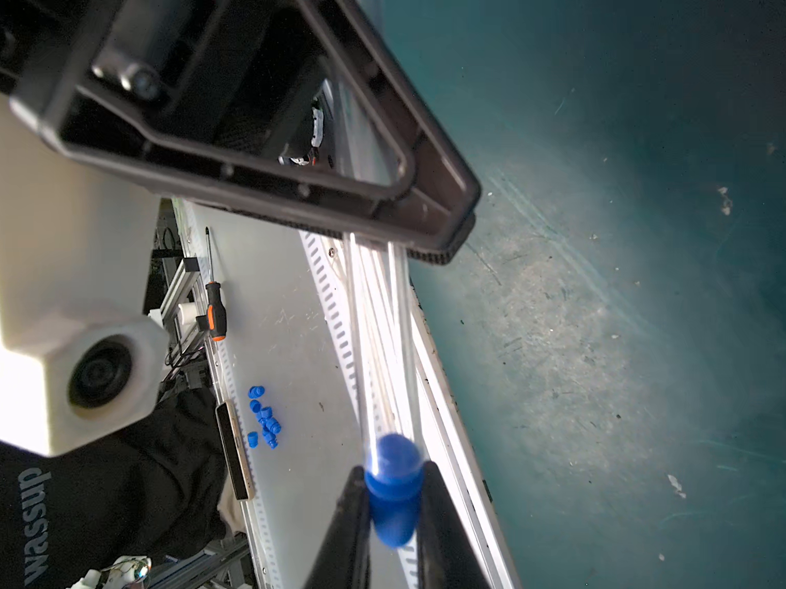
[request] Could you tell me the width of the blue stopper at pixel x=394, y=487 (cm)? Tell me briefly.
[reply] In reality, the blue stopper at pixel x=394, y=487 is 1.2 cm wide.
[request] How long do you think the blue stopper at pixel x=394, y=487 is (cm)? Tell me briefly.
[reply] The longest measurement of the blue stopper at pixel x=394, y=487 is around 2.5 cm.
